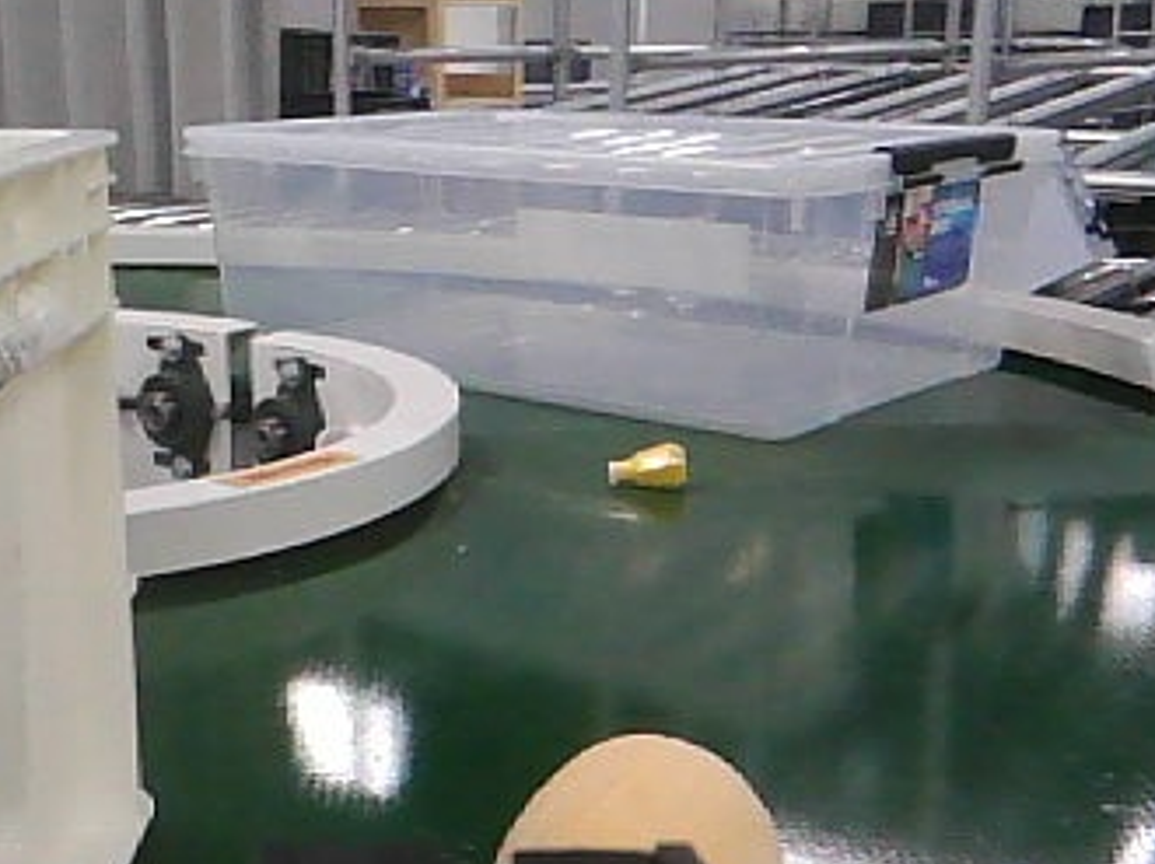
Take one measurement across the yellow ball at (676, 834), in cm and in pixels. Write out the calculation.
True size: about 6.9 cm
Edge pixels: (522, 809), (781, 851)
Apparent size = sqrt((781 - 522)^2 + (851 - 809)^2) = 262 px
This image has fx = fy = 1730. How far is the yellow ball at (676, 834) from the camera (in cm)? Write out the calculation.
Depth = focal length * true size / apparent size = 1730 * 6.9 / 262 = 45.6 cm
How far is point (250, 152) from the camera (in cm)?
135.6
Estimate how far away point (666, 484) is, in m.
0.985
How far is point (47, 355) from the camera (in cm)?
46.3
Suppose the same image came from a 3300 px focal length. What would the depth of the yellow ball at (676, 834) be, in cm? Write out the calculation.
Depth = focal length * true size / apparent size = 3300 * 6.9 / 262 = 86.9 cm
